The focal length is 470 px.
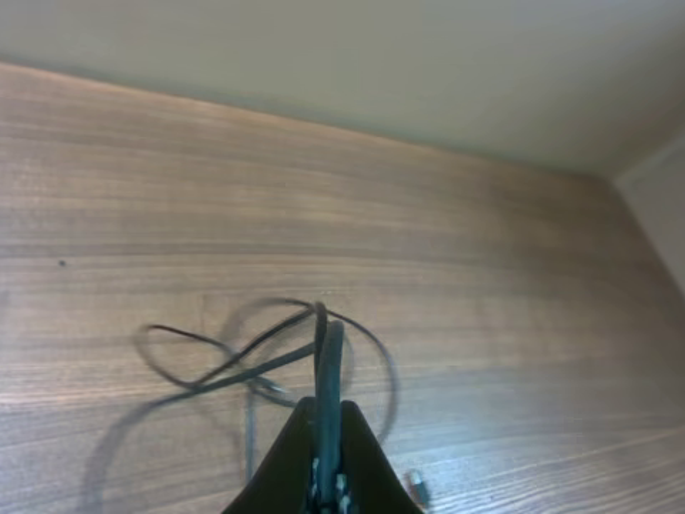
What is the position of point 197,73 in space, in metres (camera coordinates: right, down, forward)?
(-0.183, -0.231, 0.578)

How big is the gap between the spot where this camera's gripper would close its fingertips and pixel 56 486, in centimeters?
34.0

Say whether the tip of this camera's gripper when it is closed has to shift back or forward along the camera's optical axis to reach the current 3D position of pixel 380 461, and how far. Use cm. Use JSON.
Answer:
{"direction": "back", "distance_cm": 2.8}

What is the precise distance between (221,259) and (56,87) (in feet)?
0.894

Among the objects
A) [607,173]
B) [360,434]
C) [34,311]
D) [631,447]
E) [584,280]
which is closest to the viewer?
[360,434]

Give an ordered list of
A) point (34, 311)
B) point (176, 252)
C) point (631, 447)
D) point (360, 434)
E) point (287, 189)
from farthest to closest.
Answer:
point (631, 447) → point (287, 189) → point (176, 252) → point (34, 311) → point (360, 434)

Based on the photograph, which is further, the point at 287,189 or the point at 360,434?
the point at 287,189

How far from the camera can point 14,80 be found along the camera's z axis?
0.489 meters

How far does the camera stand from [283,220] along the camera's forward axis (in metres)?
0.558

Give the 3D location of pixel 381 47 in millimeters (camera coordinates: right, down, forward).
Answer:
(51, -275, 608)

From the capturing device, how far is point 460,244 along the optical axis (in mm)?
689

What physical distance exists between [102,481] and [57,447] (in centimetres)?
4.2

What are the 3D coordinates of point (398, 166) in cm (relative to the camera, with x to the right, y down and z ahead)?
(8.7, -14.0, 72.0)

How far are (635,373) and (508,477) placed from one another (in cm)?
34.6

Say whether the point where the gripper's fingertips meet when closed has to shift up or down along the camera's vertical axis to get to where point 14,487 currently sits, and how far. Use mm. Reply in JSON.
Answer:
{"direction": "down", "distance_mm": 130}

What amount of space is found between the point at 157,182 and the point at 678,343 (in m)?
0.895

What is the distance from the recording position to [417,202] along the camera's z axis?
69.6 cm

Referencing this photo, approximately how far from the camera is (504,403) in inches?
22.34

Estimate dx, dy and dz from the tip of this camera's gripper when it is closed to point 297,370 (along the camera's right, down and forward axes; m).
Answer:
(-0.043, 0.081, 0.373)

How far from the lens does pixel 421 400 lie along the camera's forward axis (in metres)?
0.515

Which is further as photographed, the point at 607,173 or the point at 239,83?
the point at 607,173

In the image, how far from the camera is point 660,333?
2.675 ft

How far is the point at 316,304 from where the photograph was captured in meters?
0.513

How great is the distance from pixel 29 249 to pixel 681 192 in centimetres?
111.9

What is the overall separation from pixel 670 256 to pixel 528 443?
65.0cm

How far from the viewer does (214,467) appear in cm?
38.5

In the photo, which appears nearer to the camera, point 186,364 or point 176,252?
point 186,364
